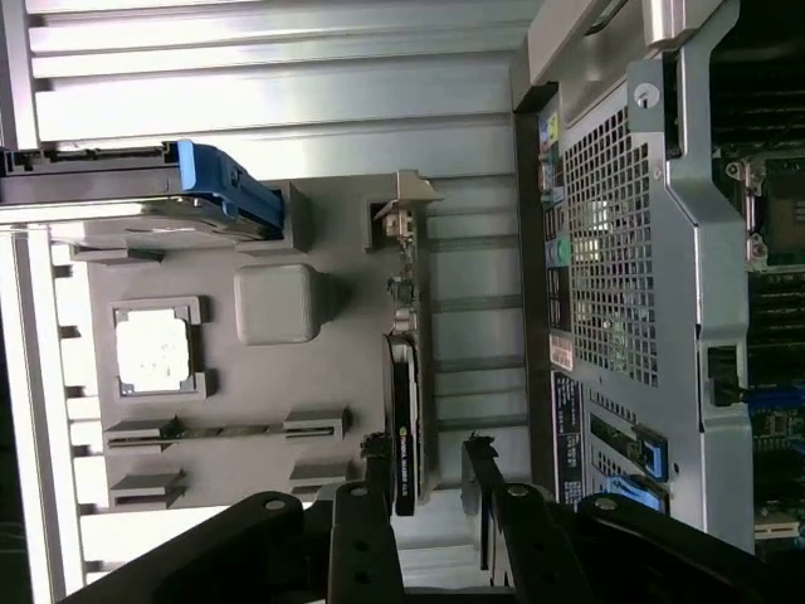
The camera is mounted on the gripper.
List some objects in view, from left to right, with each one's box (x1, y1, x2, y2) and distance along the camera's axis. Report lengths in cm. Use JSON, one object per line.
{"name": "hard drive", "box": [0, 141, 284, 250], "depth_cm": 16.6}
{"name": "gray fixture board", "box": [89, 175, 399, 507], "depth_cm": 31.7}
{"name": "CPU processor", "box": [112, 297, 208, 401], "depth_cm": 29.9}
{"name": "silver computer case", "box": [512, 0, 753, 551], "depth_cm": 18.0}

